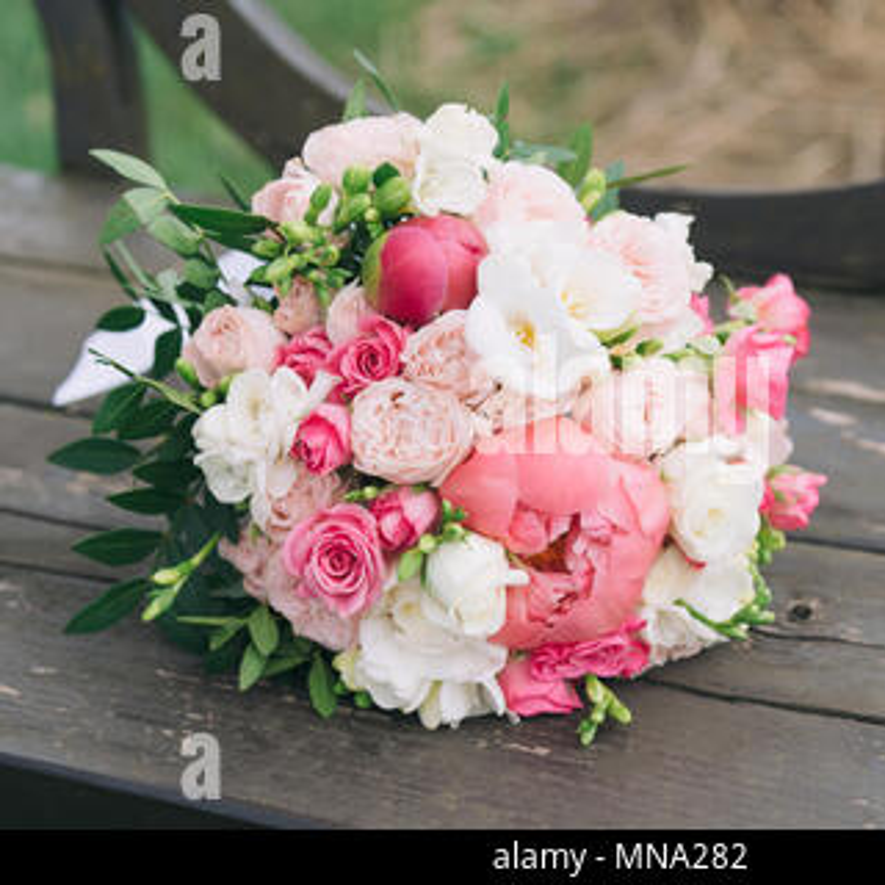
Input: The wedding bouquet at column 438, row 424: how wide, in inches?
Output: 11 inches, roughly.
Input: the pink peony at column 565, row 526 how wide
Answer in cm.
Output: 8 centimeters or so.
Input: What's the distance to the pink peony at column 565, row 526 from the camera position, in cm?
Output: It's 86 centimeters away.
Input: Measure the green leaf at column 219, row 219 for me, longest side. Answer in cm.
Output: About 4 centimeters, I think.
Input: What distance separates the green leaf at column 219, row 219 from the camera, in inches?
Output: Approximately 34 inches.
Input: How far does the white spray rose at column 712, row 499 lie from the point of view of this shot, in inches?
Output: 34 inches.
